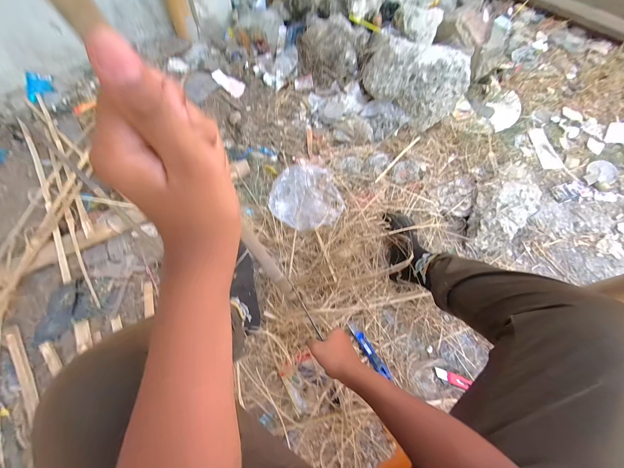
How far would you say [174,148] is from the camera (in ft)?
0.449

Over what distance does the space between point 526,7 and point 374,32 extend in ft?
2.663

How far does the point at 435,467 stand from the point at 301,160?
0.809 m

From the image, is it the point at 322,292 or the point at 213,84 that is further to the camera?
the point at 213,84

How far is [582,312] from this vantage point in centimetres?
31.7

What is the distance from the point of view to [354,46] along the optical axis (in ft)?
3.230

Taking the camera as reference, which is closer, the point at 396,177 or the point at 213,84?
the point at 396,177

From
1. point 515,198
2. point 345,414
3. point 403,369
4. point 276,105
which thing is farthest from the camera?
point 276,105

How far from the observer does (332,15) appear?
1024 mm

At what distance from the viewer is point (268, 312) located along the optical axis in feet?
2.133

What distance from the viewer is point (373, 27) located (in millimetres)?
1051

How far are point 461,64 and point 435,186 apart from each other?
370mm

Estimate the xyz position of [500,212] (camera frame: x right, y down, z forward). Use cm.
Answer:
(54.2, -6.3, 75.7)

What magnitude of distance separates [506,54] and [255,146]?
119.5 cm

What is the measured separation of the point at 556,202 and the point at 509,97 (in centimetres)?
45.6

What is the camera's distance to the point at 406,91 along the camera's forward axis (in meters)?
0.904

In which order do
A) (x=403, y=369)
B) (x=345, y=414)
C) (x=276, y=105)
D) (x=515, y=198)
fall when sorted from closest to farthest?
1. (x=345, y=414)
2. (x=403, y=369)
3. (x=515, y=198)
4. (x=276, y=105)

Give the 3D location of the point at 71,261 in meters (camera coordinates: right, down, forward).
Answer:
(-0.617, 0.072, 0.677)

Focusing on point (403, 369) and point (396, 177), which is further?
point (396, 177)

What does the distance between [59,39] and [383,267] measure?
4.251ft

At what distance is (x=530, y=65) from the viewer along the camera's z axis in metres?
1.104

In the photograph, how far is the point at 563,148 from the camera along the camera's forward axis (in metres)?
0.965

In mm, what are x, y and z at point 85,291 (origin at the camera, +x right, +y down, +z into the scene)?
(-573, 146, 668)
